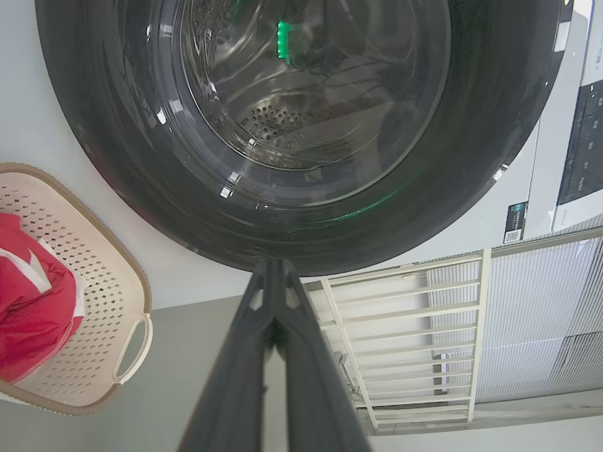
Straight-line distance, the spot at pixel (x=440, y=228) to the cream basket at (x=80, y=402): twenty inches.
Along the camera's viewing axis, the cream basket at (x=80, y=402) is fourteen inches out.
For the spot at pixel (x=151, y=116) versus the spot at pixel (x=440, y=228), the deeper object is the spot at pixel (x=440, y=228).
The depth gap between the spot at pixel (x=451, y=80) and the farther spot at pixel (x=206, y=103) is two inches.
